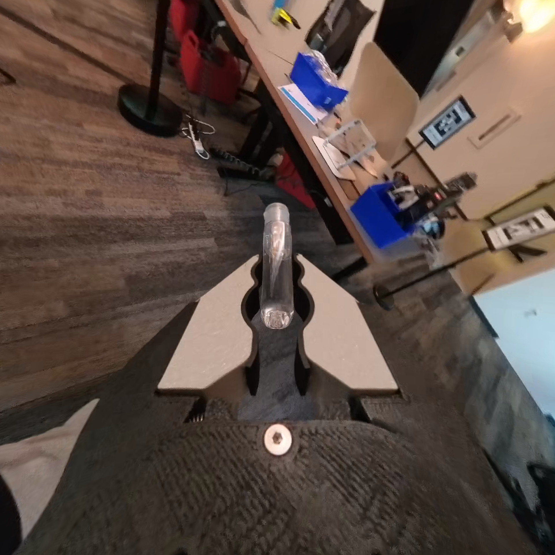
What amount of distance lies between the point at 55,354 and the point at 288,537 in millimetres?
1130

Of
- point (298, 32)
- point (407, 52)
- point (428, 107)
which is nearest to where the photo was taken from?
point (407, 52)

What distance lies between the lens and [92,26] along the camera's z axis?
168.4 cm

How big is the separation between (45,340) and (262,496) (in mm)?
1141

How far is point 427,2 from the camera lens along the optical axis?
58.0 cm

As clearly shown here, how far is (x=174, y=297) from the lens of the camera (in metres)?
1.12

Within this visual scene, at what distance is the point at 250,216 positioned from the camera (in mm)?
1652

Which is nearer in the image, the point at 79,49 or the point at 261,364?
the point at 261,364

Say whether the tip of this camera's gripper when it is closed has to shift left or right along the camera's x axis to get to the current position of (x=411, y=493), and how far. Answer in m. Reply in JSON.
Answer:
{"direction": "right", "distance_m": 0.024}

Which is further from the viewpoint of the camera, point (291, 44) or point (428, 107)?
point (428, 107)

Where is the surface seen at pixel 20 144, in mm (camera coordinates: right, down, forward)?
(-1177, -612, 1068)

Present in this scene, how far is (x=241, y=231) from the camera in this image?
5.054 ft

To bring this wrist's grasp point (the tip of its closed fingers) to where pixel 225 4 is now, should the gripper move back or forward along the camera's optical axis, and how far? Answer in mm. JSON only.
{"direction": "forward", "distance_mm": 1019}

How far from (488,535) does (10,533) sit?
444mm

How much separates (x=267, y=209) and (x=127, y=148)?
164.5cm

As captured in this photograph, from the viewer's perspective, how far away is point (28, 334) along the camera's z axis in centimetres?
80.5

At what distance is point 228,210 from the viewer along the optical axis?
1.57m

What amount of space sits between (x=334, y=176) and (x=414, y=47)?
1.307 feet

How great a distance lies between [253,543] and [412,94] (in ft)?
3.21

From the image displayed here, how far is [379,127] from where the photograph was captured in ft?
2.84

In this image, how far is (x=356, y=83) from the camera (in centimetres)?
89.8

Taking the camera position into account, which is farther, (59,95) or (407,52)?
(59,95)

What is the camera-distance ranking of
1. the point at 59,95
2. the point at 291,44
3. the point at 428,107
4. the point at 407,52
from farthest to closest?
the point at 428,107
the point at 291,44
the point at 59,95
the point at 407,52

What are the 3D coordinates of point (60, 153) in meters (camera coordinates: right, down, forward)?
(-1.065, -0.607, 1.141)

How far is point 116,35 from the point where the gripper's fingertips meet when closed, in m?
2.73

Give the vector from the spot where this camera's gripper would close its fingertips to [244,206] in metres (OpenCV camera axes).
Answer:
(-0.235, -0.491, 1.513)

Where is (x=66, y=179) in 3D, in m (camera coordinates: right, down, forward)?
(-0.999, -0.462, 1.102)
